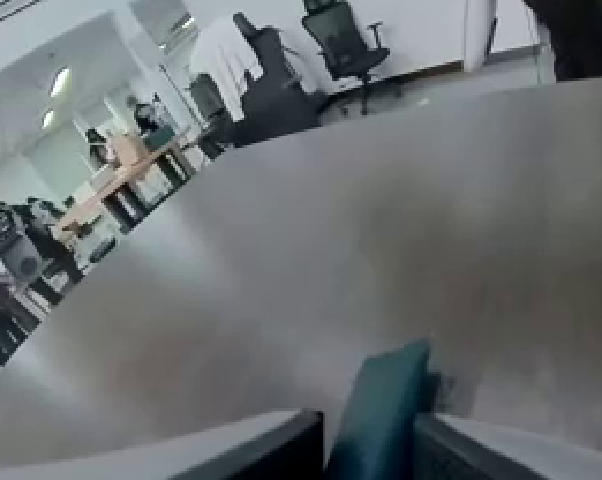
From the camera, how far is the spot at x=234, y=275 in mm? Around 253 mm
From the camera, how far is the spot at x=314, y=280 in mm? Around 199 mm
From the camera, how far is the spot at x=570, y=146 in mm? Around 167 mm
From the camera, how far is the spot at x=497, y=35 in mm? Around 2386 mm
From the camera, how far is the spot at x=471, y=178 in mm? Around 195 mm
